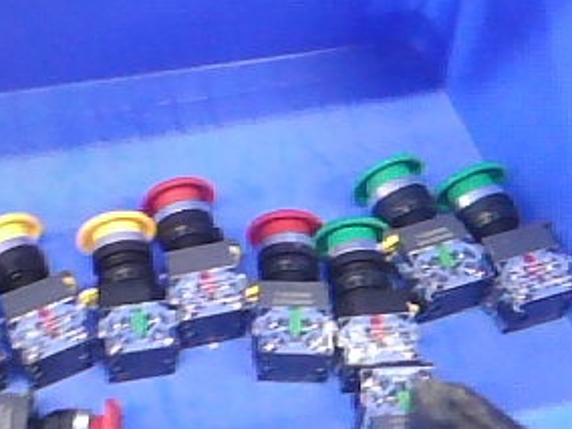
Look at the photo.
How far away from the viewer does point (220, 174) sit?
approximately 52.7cm
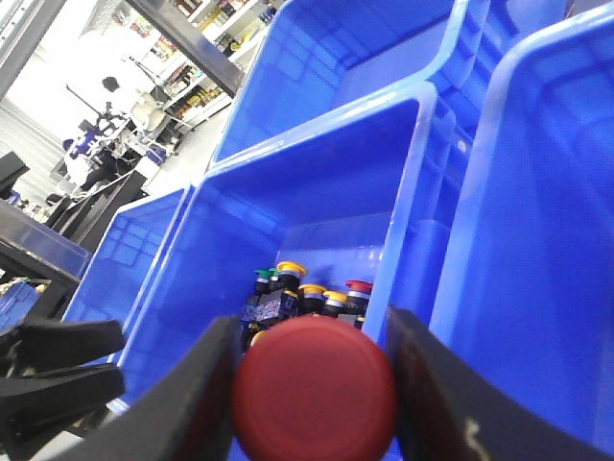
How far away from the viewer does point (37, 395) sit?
approximately 26.4cm
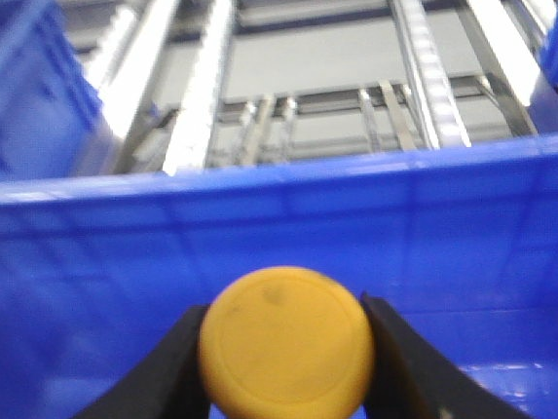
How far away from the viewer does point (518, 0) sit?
approximately 69.9cm
